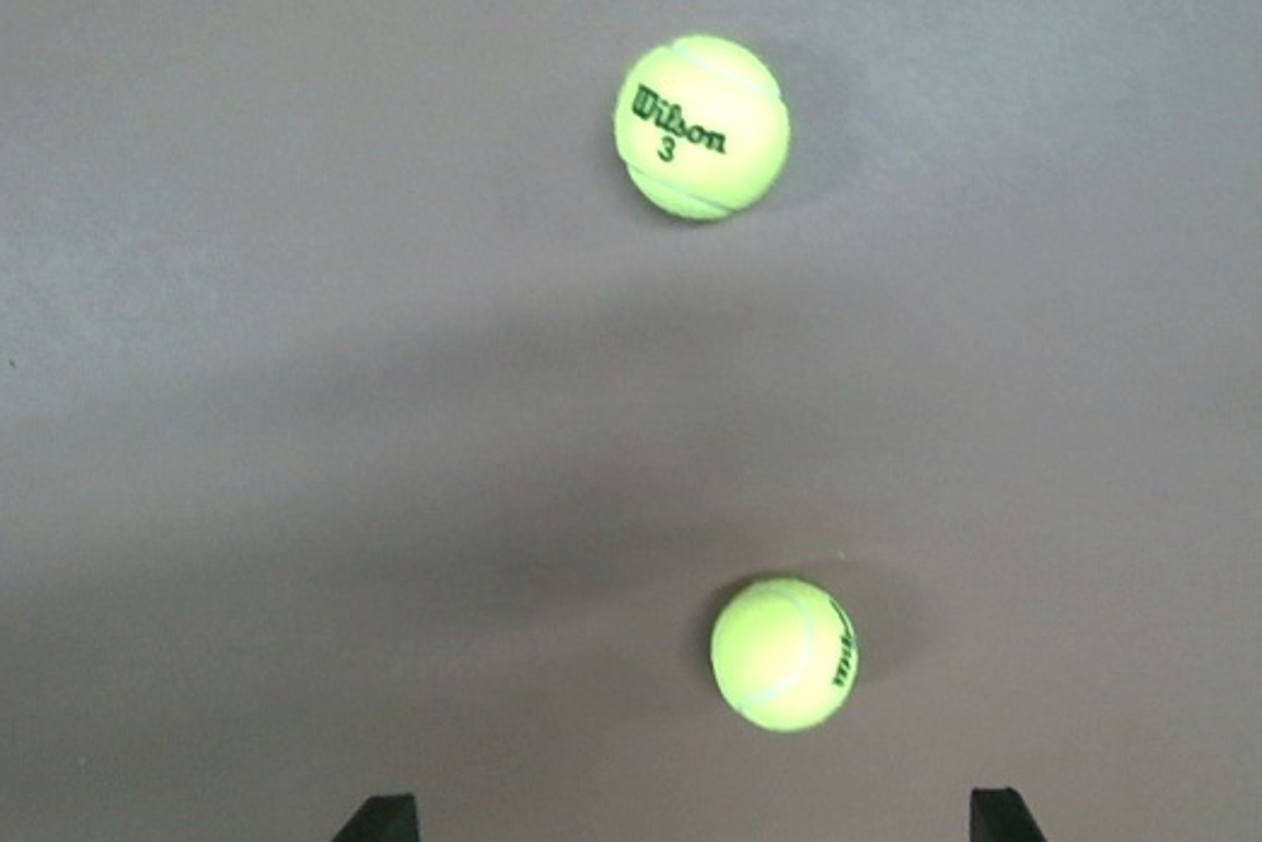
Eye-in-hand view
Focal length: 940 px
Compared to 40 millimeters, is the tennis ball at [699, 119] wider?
Yes
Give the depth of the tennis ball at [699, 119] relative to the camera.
343 millimeters
